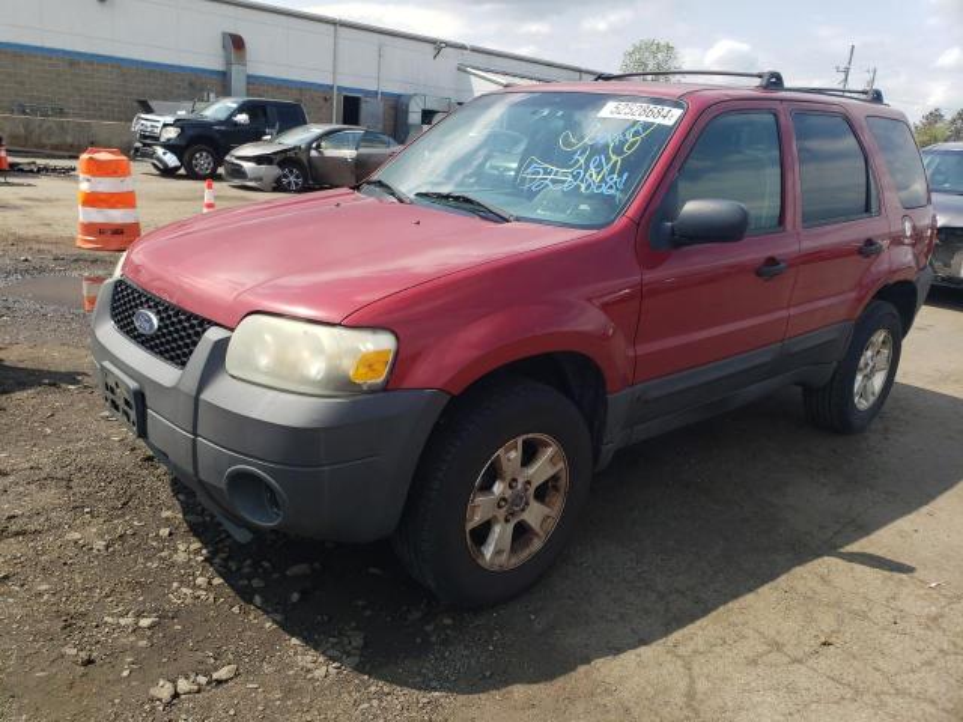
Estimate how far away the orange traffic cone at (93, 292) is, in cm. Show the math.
Endpoints: (100, 275), (85, 311)
True size: about 30.1 cm
Size in the image = sqrt((100 - 85)^2 + (311 - 275)^2) = 39 px
Focal length: about 820 px
Depth = focal length * true size / size in the image = 820 * 30.1 / 39 = 632.9 cm
